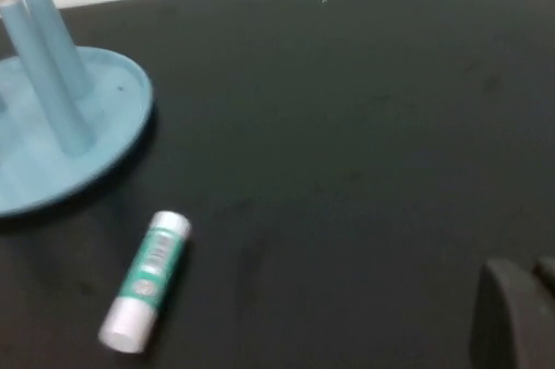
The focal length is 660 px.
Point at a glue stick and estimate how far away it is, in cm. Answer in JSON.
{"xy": [125, 331], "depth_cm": 31.3}
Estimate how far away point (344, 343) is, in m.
0.31
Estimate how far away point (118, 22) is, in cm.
55.8
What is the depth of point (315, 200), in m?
0.38
